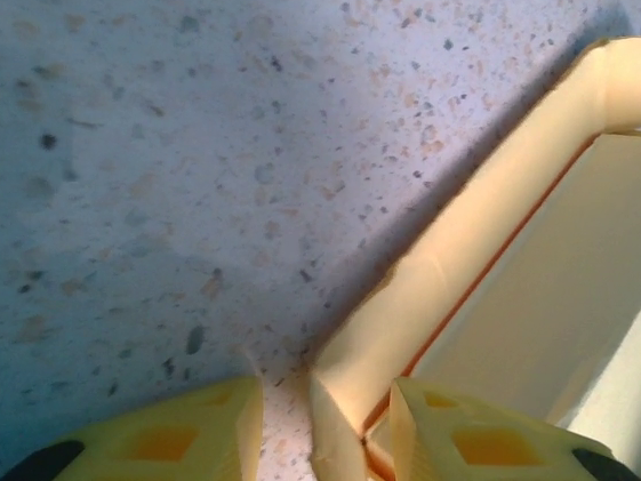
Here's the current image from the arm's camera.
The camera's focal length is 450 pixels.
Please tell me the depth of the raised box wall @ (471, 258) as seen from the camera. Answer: 0.131 m.
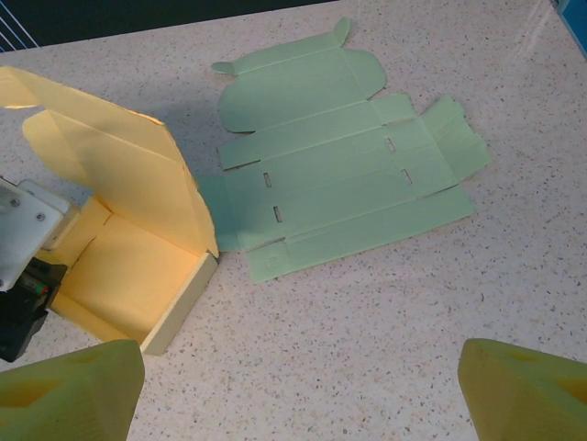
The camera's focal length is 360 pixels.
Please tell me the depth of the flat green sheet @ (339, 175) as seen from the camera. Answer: 0.394 m.
